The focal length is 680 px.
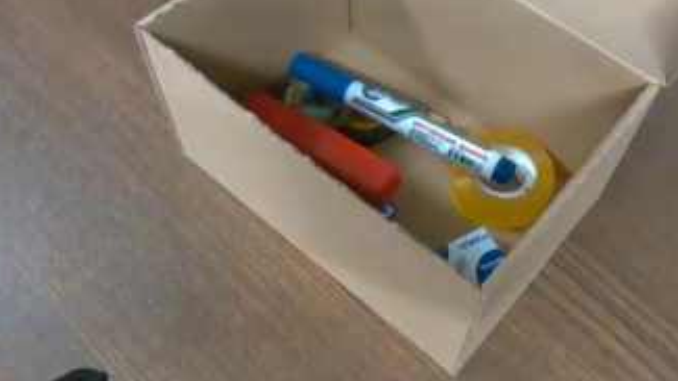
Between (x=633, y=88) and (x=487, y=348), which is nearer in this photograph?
(x=633, y=88)

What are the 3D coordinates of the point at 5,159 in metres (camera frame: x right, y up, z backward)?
(-0.177, 0.018, -0.394)

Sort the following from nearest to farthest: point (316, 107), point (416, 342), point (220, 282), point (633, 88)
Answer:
point (633, 88) → point (416, 342) → point (220, 282) → point (316, 107)

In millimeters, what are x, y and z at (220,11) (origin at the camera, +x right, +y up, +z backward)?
(-56, 87, -336)

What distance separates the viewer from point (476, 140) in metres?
0.37

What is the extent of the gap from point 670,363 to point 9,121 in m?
0.38

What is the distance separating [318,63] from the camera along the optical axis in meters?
0.38

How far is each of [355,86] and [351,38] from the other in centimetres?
7.5

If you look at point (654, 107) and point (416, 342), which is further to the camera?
point (654, 107)

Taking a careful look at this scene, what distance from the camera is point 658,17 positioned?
1.035ft

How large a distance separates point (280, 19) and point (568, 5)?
6.11 inches

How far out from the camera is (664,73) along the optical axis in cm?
28.4

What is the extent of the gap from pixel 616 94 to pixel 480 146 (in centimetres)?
7.4

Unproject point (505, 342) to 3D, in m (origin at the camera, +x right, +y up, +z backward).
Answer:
(0.082, -0.075, -0.327)

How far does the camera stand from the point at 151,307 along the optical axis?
0.35 meters

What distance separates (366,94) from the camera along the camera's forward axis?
36.7 cm

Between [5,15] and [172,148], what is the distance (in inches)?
6.07

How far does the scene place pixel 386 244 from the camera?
264 mm

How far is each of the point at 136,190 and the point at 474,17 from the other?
0.20 metres

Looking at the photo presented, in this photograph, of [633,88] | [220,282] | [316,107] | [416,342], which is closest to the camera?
[633,88]

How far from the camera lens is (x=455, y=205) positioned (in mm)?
363

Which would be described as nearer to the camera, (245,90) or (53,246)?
(53,246)

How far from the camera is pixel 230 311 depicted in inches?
13.51
